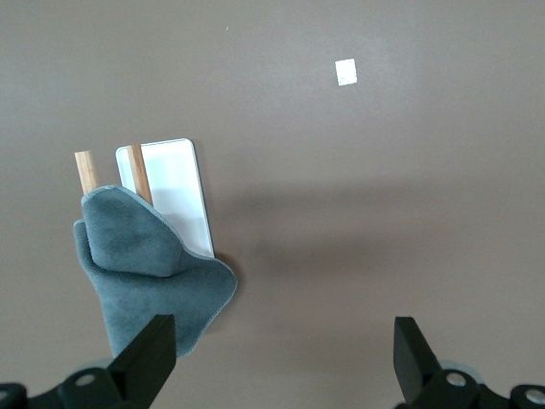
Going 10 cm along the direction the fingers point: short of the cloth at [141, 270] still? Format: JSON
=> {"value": true}
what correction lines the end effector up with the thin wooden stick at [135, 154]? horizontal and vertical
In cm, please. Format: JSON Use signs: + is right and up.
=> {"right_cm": -18, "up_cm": 7}
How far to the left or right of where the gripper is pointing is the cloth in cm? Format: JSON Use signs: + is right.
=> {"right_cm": -17}
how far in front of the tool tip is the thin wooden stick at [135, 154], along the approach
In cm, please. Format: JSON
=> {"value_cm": 24}
